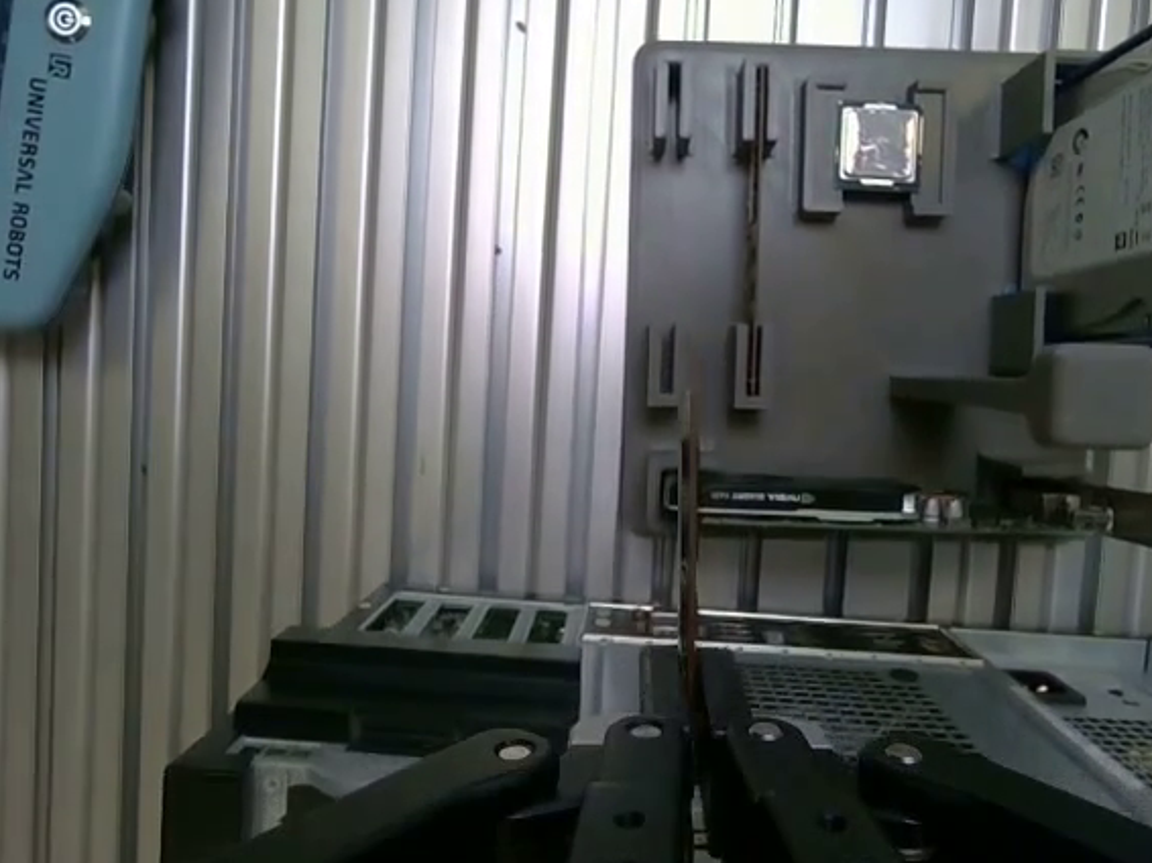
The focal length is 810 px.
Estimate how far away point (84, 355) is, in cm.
35.2
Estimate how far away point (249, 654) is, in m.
0.360
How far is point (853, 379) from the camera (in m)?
0.351
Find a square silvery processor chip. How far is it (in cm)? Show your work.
Location: (880, 139)
Endpoints: (880, 104), (880, 190)
Size in pixels = 190 - 104 = 86 px
Physical size ≈ 3.5 cm
Depth = focal length · physical size / size in pixels = 810 · 3.5 / 86 = 33.0 cm
